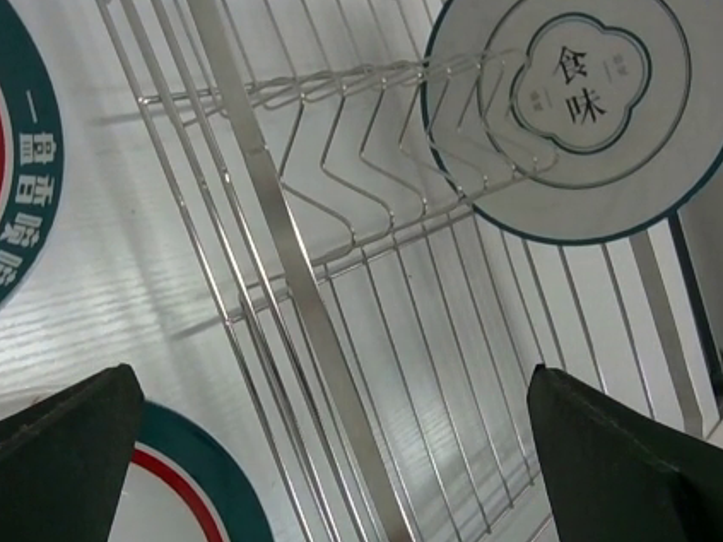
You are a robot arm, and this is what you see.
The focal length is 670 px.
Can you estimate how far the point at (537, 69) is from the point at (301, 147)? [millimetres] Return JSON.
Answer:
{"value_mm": 167}
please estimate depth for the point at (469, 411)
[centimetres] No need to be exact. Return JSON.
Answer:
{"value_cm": 47}
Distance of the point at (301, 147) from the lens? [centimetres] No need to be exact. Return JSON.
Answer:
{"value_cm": 40}
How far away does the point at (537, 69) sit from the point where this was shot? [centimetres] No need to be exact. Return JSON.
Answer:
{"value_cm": 44}
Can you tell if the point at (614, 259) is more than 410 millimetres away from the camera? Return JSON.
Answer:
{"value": true}
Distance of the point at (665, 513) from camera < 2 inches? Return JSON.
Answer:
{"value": false}
